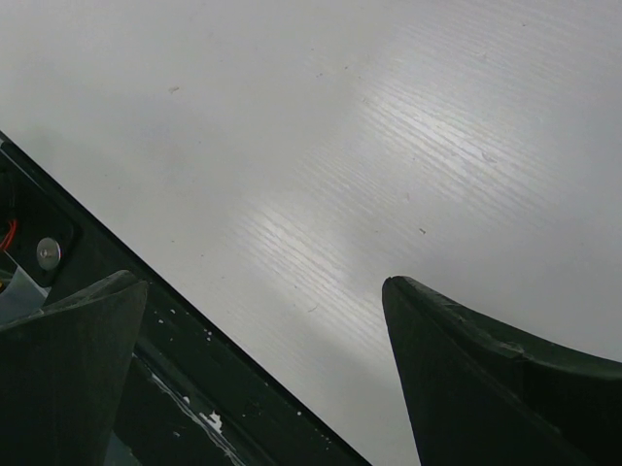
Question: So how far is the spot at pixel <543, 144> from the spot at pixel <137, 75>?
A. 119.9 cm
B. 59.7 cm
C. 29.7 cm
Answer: C.

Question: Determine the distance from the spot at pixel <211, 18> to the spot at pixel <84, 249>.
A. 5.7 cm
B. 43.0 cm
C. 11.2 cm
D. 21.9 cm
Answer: D.

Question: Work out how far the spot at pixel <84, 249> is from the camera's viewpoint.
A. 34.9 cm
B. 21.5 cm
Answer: A.

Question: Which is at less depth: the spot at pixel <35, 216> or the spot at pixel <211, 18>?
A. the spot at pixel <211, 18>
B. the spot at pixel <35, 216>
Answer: A.

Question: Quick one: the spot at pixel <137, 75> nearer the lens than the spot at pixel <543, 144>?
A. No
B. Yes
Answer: A.

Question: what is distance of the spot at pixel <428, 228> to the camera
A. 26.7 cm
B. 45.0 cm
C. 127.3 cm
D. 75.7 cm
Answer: A.

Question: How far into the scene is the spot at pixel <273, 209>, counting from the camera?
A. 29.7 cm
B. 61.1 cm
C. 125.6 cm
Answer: A.

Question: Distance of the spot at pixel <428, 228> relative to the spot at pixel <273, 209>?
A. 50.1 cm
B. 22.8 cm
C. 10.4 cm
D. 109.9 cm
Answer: C.

